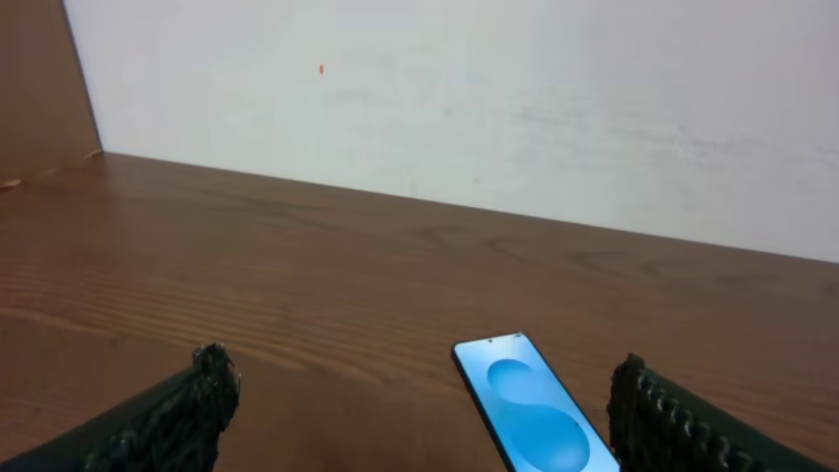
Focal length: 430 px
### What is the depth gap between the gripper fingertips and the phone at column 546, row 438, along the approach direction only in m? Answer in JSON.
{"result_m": 0.136}

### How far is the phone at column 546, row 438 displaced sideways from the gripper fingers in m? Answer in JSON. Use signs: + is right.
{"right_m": 0.088}

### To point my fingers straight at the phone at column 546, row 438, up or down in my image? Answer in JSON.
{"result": "down"}

